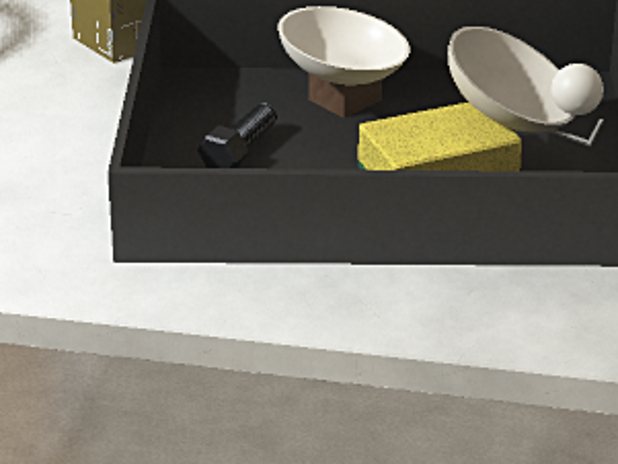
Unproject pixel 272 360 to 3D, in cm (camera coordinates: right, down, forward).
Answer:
(-2.5, 8.7, 122.7)

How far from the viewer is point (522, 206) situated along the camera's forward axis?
1.264 metres

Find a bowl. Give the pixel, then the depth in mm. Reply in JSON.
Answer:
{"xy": [341, 44], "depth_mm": 1481}

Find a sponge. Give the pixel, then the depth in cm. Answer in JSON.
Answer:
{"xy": [440, 142], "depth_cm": 135.5}

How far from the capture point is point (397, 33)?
146.5cm

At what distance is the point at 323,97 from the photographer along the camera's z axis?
1.476 metres

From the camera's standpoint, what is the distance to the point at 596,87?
1.355 m

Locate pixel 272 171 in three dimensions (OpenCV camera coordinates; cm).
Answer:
(-2.6, -4.2, 125.7)

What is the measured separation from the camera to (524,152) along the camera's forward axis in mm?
1419

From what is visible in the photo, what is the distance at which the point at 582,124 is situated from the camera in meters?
1.457

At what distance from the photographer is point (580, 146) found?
4.681 feet

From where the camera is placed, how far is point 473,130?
1371 mm
